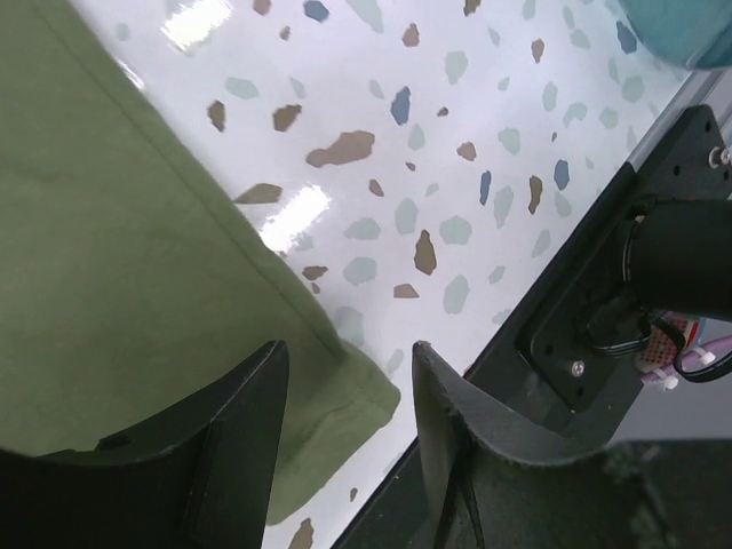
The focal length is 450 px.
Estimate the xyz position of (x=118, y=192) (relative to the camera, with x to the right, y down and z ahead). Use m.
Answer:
(-0.084, -0.028, 0.146)

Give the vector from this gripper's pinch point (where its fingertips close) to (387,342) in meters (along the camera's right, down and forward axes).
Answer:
(0.014, 0.005, 0.055)

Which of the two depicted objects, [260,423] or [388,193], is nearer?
[260,423]

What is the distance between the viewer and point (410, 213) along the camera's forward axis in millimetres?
199

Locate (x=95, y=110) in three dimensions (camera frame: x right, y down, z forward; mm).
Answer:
(-88, -53, 140)

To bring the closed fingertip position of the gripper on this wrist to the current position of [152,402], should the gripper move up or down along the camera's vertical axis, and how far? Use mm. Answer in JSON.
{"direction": "down", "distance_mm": 20}

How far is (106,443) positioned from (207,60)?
13.1cm

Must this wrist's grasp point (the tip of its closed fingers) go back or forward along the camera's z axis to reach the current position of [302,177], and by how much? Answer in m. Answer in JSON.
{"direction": "forward", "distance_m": 0.026}

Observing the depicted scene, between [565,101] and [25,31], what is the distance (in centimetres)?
22.9

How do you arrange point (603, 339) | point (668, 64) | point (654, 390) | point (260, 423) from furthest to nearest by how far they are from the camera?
point (654, 390), point (668, 64), point (603, 339), point (260, 423)

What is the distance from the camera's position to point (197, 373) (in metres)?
0.166

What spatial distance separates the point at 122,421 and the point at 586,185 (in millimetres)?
250

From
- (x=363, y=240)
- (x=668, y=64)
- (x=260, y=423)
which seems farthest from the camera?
(x=668, y=64)

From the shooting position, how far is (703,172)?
0.283 meters

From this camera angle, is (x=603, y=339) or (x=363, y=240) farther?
(x=603, y=339)

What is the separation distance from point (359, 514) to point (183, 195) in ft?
0.528

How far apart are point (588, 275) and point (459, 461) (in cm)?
20.0

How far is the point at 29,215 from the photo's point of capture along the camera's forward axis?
0.136 metres

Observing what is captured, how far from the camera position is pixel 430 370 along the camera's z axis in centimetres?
11.5

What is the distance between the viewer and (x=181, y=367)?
16.3cm

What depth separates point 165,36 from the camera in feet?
0.480

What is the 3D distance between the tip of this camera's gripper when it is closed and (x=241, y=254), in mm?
56

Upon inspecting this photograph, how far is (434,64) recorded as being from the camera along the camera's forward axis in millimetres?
194

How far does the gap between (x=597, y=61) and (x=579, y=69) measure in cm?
1.6

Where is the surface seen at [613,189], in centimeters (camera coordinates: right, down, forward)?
(14.1, -5.2, 25.9)

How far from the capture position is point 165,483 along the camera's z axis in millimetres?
58
